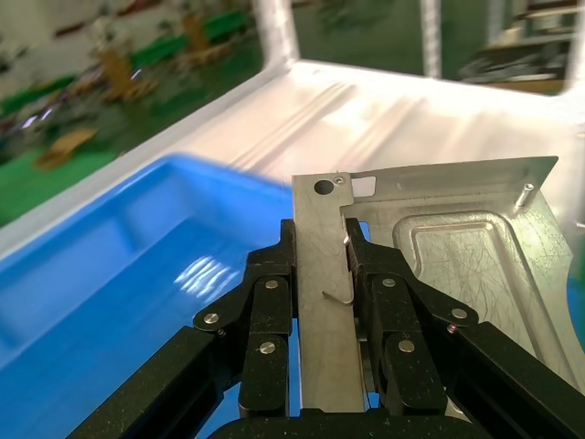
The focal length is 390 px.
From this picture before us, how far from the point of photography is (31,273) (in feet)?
1.101

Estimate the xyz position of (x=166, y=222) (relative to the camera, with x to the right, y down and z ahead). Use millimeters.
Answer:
(-138, 4, 425)

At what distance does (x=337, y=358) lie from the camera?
0.406ft

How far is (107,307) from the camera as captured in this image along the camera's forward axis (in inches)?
14.51

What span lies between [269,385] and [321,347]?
0.139 ft

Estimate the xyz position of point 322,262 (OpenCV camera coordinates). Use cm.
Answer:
(1.1, 1.6, 14.5)

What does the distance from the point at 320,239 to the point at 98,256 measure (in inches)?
11.88

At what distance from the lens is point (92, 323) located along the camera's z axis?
357 millimetres

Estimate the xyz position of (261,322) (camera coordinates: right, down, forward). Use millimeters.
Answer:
(-8, 28, 104)

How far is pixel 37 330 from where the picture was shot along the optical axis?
35.2cm

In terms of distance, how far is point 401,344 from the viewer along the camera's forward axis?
0.095 meters

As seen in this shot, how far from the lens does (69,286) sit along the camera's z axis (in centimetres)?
36.4

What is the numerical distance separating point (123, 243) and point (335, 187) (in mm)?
296

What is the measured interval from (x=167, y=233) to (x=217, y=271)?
0.089 metres

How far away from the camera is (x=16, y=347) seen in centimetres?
34.2

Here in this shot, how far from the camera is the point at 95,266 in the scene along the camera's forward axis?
378 millimetres

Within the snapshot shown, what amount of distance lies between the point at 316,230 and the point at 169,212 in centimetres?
30.6

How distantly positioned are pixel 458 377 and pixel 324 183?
94 millimetres
